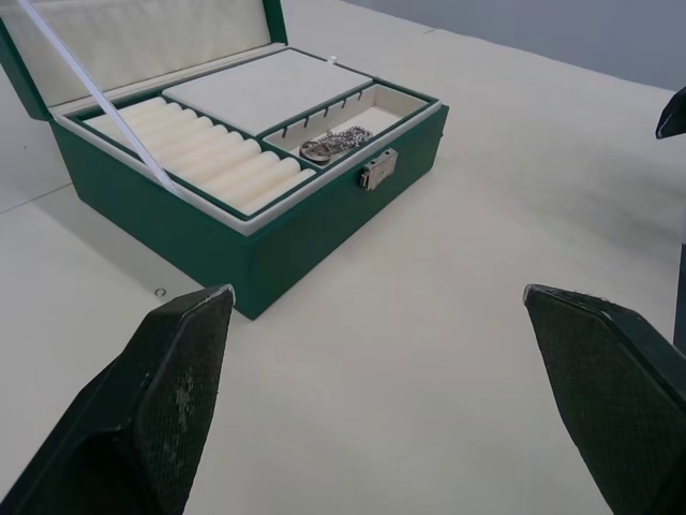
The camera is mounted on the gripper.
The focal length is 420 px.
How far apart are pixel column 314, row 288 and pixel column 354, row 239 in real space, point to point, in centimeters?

about 5.1 cm

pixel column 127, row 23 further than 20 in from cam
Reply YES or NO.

NO

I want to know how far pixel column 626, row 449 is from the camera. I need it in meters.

about 0.066 m

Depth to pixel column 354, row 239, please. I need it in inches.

about 11.1 in

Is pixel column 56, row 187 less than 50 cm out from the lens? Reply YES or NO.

YES

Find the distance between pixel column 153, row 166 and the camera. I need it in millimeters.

about 205 mm

